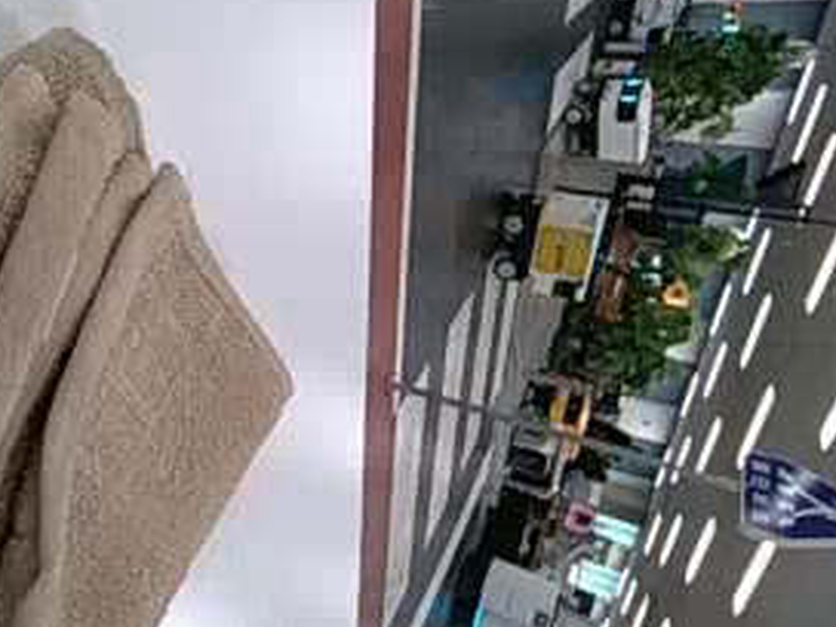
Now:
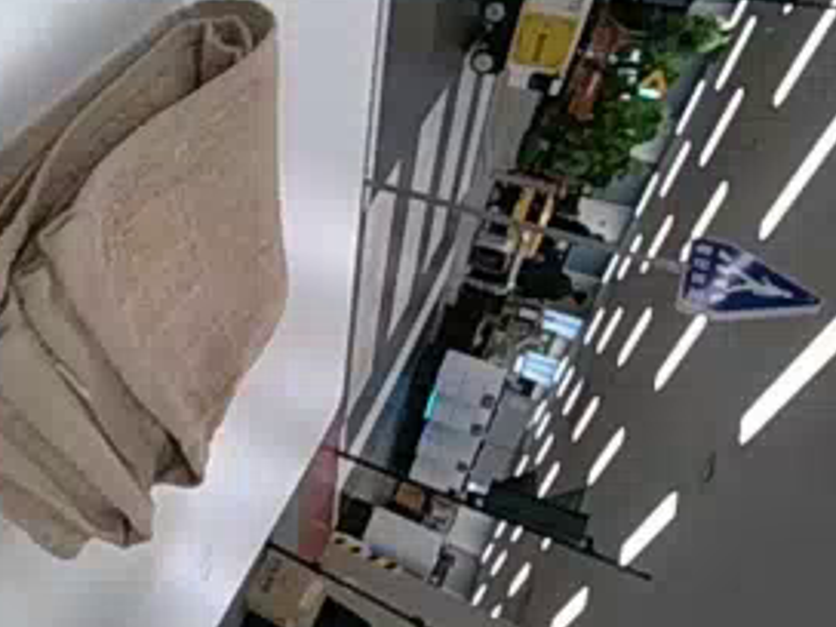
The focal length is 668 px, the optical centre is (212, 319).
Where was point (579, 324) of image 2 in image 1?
[635, 531]
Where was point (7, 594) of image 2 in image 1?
out of view
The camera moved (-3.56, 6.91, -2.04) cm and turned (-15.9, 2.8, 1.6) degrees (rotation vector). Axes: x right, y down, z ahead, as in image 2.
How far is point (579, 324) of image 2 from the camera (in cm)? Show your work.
Match in image 1: (635, 531)
Lens distortion: small
Without the rotation = (635, 531) rotated by (15.9, -2.8, -1.6) degrees = (576, 325)
Shift in x = 576 - 579 = -3 px, too small to triangulate
Estimated depth ≈ 849.5 cm
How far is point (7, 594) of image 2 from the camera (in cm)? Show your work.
Match in image 1: out of view, so can't triangulate
Estimated depth ≈ 37.0 cm
